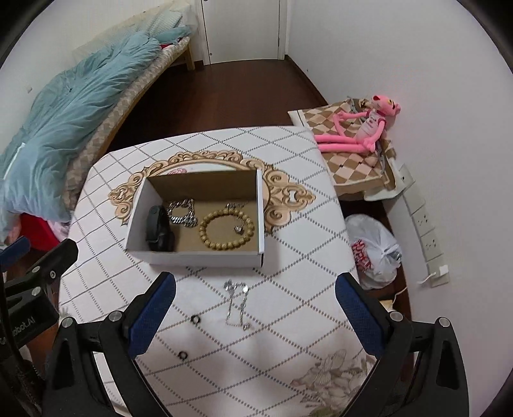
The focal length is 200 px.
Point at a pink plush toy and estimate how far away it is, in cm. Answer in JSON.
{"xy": [369, 132], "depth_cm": 59.9}
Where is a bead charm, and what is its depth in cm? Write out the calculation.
Location: (246, 232)
Edges: (200, 237), (251, 220)
Size in pixels = √((251 - 200)² + (237 - 220)²) = 54 px
True size ≈ 8.3 cm
Distance = focal length · true size / size in pixels = 200 · 8.3 / 54 = 30.7 cm
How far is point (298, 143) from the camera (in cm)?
39.2
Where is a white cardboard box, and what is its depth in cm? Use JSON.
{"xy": [147, 197], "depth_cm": 27.2}
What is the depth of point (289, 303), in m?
0.251
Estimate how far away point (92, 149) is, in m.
0.475
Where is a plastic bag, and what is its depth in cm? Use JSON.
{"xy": [376, 251], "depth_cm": 54.6}
